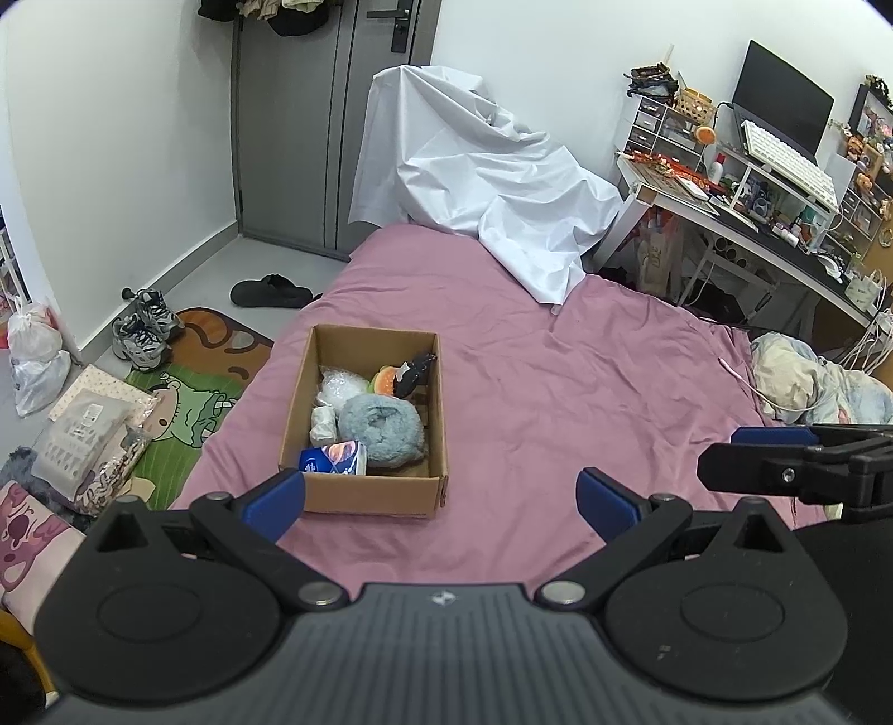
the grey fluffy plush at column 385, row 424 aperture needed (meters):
0.091
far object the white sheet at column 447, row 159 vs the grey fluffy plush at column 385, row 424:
white sheet
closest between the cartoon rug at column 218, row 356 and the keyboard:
keyboard
